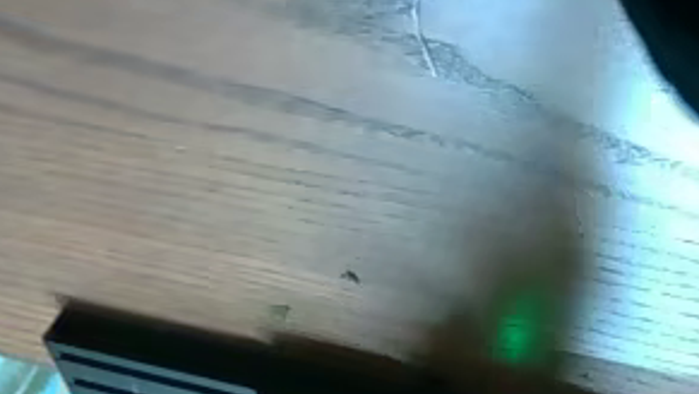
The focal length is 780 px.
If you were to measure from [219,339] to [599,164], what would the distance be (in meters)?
0.186

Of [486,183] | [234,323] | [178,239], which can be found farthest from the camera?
[234,323]

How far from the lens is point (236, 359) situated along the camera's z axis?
1.099 ft

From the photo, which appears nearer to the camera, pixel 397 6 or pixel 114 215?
pixel 397 6

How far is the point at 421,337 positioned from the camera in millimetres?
300

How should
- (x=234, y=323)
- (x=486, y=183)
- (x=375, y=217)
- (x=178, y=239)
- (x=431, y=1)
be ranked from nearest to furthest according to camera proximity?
(x=431, y=1)
(x=486, y=183)
(x=375, y=217)
(x=178, y=239)
(x=234, y=323)

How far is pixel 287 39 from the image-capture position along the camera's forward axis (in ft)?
0.754

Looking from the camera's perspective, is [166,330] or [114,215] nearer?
[114,215]

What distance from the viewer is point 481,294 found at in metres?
0.274

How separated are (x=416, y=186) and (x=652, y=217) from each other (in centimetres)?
7.2

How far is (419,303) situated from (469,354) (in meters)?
0.032

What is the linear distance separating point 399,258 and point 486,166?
0.053 m

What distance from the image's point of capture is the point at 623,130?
0.216 meters

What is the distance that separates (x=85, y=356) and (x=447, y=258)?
7.19 inches

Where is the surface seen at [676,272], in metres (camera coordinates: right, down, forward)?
(0.103, 0.024, 0.242)

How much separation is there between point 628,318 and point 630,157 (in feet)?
0.223

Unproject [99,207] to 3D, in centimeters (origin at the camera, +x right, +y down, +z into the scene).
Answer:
(-9.6, 0.5, 30.4)

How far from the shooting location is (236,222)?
0.286 metres

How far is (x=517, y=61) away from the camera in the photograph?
0.695 ft

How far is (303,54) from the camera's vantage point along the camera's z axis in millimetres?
231

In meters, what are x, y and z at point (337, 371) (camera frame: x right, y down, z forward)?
(-0.005, 0.074, 0.326)

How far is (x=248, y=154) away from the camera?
0.862 feet

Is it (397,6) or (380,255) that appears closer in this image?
(397,6)
